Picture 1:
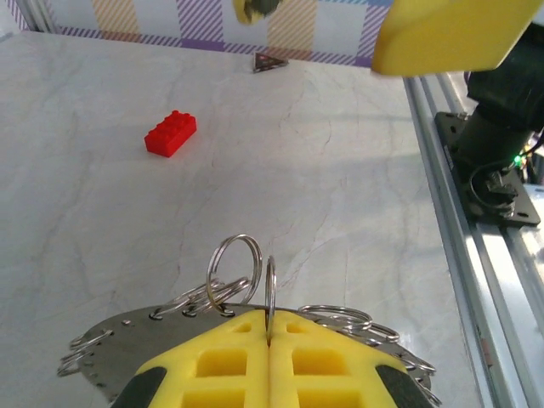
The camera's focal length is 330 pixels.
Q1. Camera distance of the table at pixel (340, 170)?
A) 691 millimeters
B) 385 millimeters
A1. B

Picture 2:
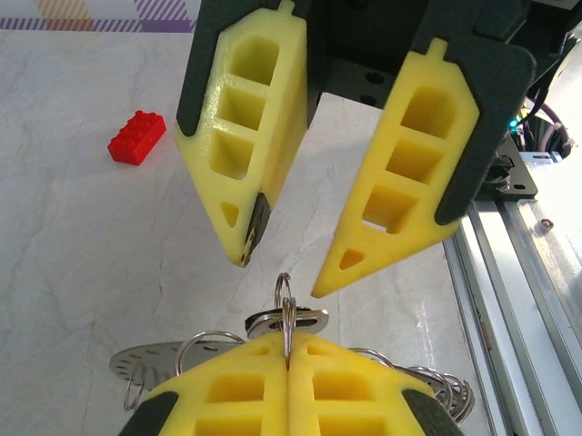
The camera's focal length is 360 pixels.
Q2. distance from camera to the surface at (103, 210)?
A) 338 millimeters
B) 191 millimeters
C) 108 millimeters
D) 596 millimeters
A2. A

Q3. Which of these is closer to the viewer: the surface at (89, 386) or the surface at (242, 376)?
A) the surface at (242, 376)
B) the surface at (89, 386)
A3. A

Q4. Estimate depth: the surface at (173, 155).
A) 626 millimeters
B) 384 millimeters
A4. B

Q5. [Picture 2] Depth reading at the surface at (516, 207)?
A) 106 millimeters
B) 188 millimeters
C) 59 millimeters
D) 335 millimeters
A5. D

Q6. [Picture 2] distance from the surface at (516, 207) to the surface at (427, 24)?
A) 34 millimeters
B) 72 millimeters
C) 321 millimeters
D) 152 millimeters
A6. C

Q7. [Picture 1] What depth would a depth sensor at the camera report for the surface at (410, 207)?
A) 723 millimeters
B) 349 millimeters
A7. B

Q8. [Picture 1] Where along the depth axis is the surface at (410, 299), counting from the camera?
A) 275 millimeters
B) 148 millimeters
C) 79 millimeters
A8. A

